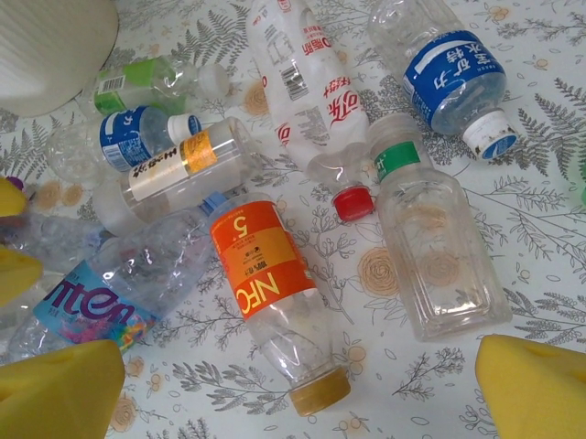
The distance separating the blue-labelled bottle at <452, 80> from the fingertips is 0.230 m.
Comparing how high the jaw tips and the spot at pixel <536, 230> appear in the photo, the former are lower.
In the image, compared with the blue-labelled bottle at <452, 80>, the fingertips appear lower.
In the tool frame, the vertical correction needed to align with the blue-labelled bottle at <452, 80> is 0.055 m up.
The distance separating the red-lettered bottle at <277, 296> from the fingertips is 0.146 m.
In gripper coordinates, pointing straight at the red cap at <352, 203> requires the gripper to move down.
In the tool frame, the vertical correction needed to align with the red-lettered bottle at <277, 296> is 0.076 m down.
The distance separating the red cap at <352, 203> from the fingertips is 0.196 m.
